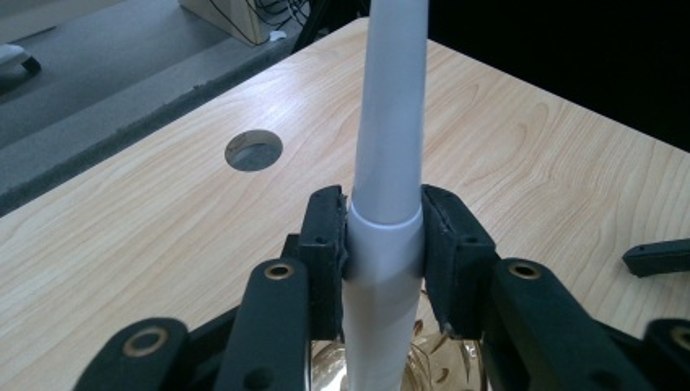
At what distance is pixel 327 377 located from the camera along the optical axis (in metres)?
0.196

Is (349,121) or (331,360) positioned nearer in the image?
(331,360)

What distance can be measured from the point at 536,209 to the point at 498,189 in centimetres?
3.0

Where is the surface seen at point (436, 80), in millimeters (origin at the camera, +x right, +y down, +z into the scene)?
(94, -118, 362)

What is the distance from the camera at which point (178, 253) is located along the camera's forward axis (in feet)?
0.807

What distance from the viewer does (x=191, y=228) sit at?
10.15 inches

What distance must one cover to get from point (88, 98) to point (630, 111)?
1.780m

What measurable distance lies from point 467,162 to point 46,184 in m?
1.253

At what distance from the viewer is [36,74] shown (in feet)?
4.514

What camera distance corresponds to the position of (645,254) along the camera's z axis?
0.721ft

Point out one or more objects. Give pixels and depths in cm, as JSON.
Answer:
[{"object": "white tapered candle", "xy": [389, 163], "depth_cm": 8.3}]

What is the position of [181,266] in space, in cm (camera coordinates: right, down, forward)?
(-11.2, 4.8, 24.0)

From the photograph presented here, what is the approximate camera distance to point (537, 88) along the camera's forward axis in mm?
352

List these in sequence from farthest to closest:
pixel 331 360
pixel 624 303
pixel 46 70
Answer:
pixel 46 70
pixel 624 303
pixel 331 360

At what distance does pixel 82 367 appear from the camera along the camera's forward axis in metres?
0.203

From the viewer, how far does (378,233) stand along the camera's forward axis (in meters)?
0.088

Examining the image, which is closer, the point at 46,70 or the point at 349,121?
the point at 349,121

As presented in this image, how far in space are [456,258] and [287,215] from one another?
200 mm
